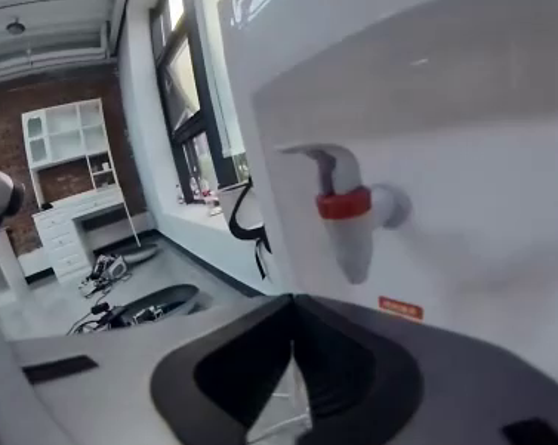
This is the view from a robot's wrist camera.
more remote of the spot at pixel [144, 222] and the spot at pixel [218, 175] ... the spot at pixel [144, 222]
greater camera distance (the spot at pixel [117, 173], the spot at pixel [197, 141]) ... the spot at pixel [117, 173]
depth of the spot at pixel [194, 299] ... 1.2 m
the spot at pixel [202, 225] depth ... 1.3 m
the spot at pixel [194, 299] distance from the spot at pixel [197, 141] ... 1.3 m
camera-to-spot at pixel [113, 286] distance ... 1.6 m
